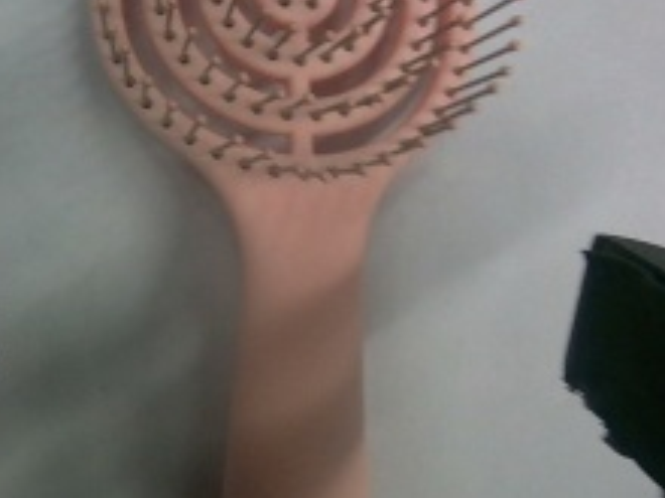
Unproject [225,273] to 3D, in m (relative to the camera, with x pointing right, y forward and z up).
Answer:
(-0.021, 0.125, -0.005)

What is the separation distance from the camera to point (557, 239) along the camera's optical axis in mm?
143

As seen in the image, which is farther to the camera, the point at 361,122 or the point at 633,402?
the point at 361,122

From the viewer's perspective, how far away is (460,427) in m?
0.140

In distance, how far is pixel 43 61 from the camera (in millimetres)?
113

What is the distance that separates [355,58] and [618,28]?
0.059m

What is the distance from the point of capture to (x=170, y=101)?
4.47 inches

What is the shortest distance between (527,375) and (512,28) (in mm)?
70

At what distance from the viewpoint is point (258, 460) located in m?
0.112

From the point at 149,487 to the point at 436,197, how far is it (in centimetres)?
8.0

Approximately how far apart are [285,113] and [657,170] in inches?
3.20

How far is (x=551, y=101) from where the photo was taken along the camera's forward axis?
0.141m

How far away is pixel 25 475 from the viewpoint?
0.116 m

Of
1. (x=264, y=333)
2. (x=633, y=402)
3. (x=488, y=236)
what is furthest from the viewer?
(x=488, y=236)

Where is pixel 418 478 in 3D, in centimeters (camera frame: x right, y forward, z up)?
(1.7, 13.8, -4.6)

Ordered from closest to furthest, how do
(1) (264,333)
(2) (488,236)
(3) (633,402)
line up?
(3) (633,402) → (1) (264,333) → (2) (488,236)

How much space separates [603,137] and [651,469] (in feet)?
0.257

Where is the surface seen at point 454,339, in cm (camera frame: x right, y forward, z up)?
(2.4, 13.8, -1.8)

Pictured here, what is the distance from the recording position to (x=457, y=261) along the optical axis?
138mm

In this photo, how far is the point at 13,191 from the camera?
0.113m

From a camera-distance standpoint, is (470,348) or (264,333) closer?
(264,333)

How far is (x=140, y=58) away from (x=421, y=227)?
6.3cm

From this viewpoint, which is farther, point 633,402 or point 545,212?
point 545,212
